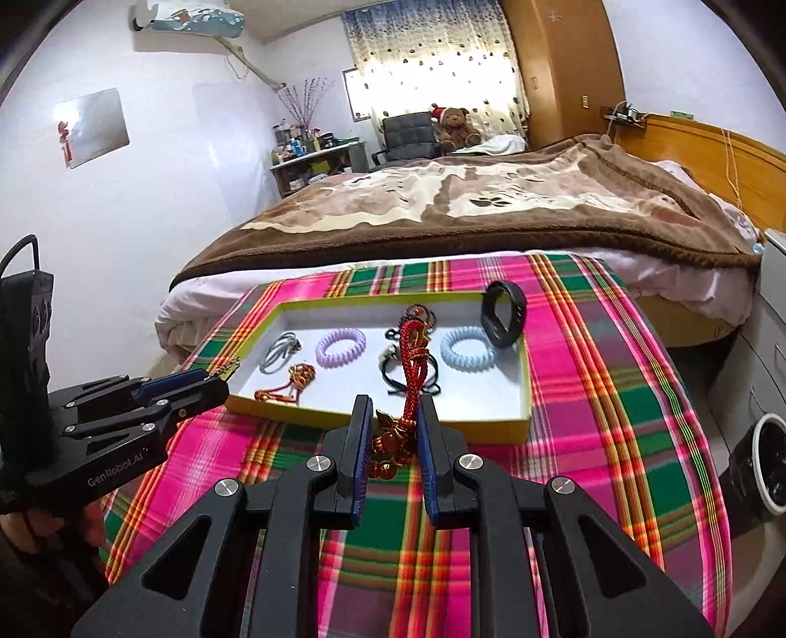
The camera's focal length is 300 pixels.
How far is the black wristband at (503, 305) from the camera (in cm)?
25.5
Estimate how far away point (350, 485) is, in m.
0.070
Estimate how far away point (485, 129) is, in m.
2.033
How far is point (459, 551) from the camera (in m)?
0.139
